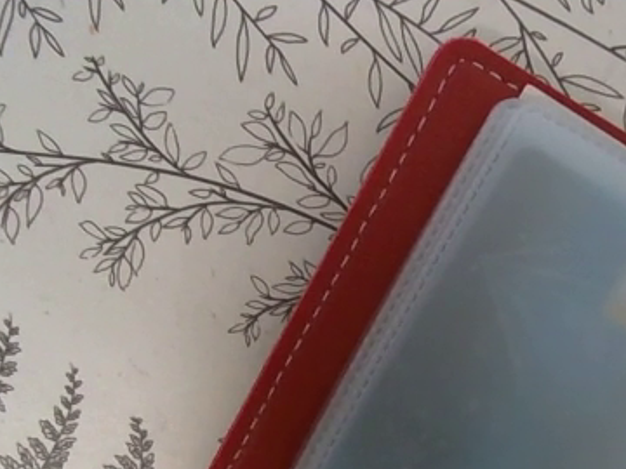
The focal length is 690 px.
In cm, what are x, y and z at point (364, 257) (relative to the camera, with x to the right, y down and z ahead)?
(0.8, 0.4, 10.7)

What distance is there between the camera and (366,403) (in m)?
0.103

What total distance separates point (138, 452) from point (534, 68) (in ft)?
0.296

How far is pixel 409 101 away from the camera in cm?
10.7

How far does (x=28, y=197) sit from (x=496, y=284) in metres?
0.075

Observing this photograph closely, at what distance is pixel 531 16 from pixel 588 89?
14 millimetres

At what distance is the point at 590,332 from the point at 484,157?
31 mm

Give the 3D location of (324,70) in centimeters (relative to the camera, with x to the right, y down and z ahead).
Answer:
(0.2, -2.5, 11.0)

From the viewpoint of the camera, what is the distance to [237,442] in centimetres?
11.3

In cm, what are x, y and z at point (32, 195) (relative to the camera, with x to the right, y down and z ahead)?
(-4.4, -0.6, 11.6)

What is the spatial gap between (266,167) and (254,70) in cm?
1.5

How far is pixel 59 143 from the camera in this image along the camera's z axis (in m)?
0.115

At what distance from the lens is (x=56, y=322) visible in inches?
4.60

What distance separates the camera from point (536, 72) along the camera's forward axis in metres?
0.107

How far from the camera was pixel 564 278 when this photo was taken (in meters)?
0.098

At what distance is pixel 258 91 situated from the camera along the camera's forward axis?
112 millimetres

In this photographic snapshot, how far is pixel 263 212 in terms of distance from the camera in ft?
0.369

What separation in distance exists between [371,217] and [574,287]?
33 mm
